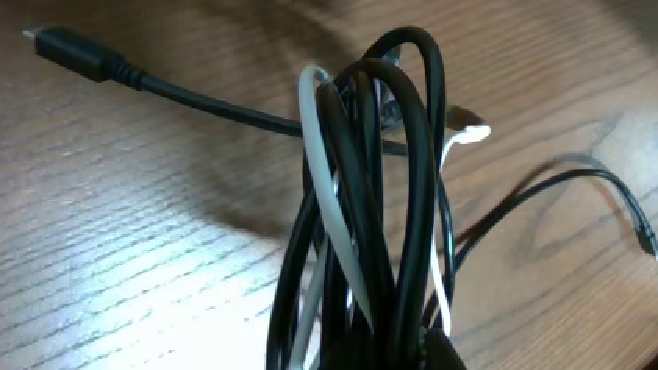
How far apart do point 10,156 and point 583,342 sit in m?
0.313

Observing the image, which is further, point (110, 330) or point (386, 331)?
point (110, 330)

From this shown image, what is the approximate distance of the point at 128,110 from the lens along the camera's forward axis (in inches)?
7.17

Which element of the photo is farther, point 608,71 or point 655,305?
point 655,305

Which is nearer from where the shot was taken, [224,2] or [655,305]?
[224,2]

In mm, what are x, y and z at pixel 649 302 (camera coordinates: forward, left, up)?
(329, -224, -83)

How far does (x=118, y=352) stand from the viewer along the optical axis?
0.638ft

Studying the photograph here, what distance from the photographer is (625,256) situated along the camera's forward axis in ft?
1.016

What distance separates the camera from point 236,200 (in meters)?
0.202

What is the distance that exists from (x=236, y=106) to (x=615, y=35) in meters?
0.222

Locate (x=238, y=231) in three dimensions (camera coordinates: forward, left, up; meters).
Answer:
(0.204, 0.035, -0.018)

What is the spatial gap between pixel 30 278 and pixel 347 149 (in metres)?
0.138

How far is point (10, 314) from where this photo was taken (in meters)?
0.179

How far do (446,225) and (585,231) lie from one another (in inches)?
4.41

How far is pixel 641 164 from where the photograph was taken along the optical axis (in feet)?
0.991

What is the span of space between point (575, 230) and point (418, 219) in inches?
9.40

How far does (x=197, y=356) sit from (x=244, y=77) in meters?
0.110

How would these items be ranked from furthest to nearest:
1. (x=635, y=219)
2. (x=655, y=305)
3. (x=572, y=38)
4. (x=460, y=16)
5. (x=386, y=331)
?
(x=655, y=305) → (x=635, y=219) → (x=572, y=38) → (x=460, y=16) → (x=386, y=331)

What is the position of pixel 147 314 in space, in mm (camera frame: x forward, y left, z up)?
(196, 66, -48)

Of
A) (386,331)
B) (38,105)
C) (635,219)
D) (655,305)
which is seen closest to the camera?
(386,331)

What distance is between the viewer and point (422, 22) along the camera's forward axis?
0.222 meters

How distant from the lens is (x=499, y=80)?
0.245 metres

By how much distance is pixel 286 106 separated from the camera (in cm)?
20.4
